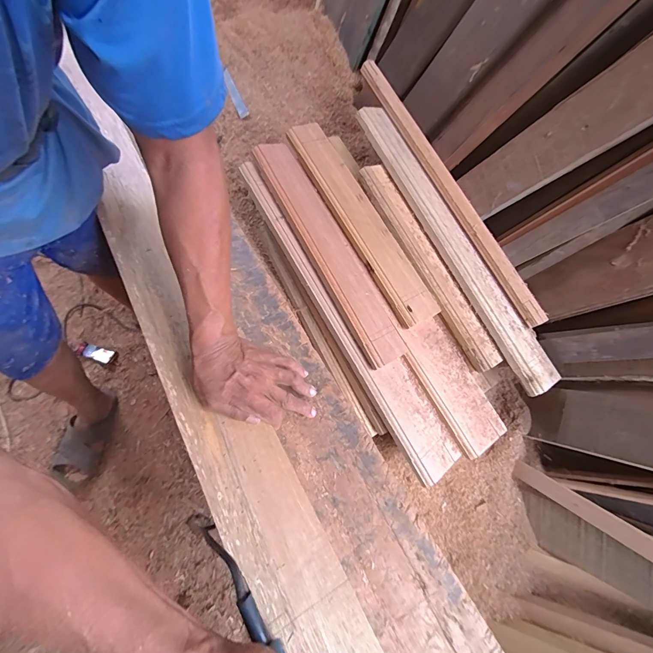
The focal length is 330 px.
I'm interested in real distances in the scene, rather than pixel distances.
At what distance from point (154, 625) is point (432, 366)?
0.55 metres

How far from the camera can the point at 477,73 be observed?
696mm

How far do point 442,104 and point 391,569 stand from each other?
928 millimetres

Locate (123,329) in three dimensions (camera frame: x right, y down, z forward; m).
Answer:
(-0.709, 0.011, 1.162)

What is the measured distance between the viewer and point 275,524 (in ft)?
1.26

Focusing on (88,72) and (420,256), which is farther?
(420,256)

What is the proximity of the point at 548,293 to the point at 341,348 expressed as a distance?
0.46 meters

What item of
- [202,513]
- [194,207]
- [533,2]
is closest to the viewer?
[194,207]

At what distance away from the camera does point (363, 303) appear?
639 mm

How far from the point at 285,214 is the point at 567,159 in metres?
0.52

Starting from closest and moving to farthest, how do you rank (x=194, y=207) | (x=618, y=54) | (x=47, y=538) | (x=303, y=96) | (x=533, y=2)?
(x=47, y=538), (x=194, y=207), (x=618, y=54), (x=533, y=2), (x=303, y=96)

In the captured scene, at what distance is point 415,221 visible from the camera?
0.73 metres

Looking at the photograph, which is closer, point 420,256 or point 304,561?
point 304,561

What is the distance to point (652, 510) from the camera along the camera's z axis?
0.56m

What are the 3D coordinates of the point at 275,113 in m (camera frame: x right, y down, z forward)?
(-0.149, -0.624, 0.973)

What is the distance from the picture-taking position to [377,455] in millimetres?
461

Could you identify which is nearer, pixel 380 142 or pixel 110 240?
pixel 110 240

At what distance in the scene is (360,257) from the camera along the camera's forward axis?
69.5cm

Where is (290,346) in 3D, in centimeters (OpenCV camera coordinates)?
(-5.7, 3.1, 52.5)

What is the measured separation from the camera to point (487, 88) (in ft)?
2.21

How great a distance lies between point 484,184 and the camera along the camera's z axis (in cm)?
73.5

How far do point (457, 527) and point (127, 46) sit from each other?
913 mm

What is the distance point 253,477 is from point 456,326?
0.48 m
